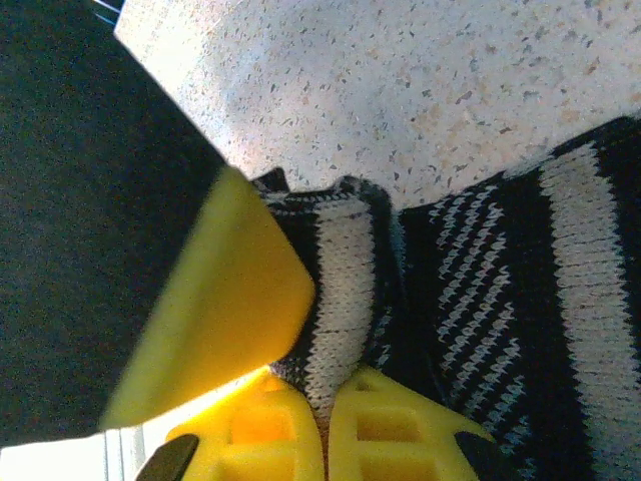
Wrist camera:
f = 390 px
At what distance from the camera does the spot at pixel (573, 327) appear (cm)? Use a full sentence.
From the viewpoint of this photo, the spot at pixel (573, 327) is 7.7 centimeters away.

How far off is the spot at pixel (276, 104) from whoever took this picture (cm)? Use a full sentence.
The depth of the spot at pixel (276, 104) is 18.1 centimeters.

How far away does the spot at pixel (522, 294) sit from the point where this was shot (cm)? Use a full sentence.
The depth of the spot at pixel (522, 294) is 8.4 centimeters.

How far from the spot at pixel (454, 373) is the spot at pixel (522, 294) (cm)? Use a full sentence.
The vector from the spot at pixel (522, 294) to the spot at pixel (454, 373) has a length of 2.5 centimeters.

